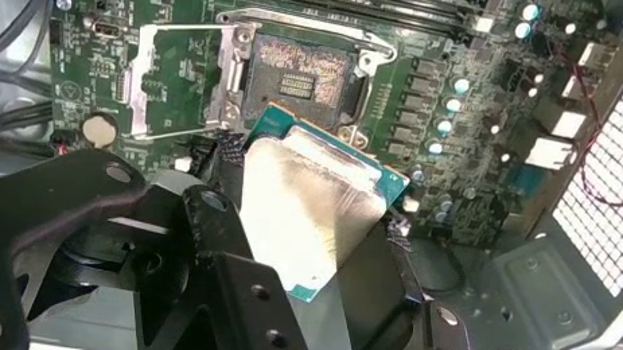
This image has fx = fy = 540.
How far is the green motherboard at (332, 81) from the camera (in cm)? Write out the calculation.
True size ~ 29.1 cm
Endpoints: (54, 81), (556, 81)
Size in the image = 556 - 54 = 502 px
Distance = focal length * true size / size in the image = 540 * 29.1 / 502 = 31.3 cm
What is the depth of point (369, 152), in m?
0.337
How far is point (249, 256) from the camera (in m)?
0.100
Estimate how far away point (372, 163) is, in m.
0.144
